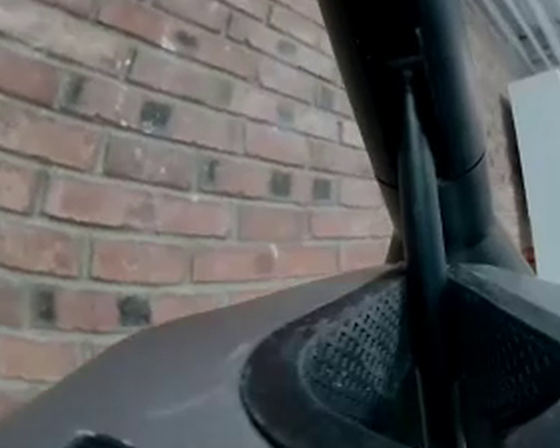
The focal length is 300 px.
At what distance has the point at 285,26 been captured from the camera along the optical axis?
481 mm

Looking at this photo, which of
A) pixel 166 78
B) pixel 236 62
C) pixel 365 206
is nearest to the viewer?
pixel 166 78

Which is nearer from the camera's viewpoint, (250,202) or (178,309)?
(178,309)

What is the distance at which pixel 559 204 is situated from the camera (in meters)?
0.835

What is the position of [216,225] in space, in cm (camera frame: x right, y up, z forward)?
(-8.4, -0.4, 44.1)

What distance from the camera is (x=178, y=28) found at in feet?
1.297

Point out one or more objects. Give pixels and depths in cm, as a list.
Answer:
- thin stem [425,269]: 9.3 cm

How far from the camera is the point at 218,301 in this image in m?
0.441

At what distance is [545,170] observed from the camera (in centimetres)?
86.8

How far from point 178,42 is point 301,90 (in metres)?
0.215

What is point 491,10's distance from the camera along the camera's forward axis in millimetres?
1094

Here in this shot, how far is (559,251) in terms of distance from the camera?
2.795 feet

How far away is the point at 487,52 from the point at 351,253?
4.019 feet

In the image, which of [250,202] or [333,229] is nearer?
[250,202]

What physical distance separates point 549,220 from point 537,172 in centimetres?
20.6

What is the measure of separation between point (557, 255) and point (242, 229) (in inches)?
44.96

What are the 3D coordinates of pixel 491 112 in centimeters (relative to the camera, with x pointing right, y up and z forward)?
(82.2, 41.6, 94.2)

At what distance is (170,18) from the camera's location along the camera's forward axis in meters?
0.387
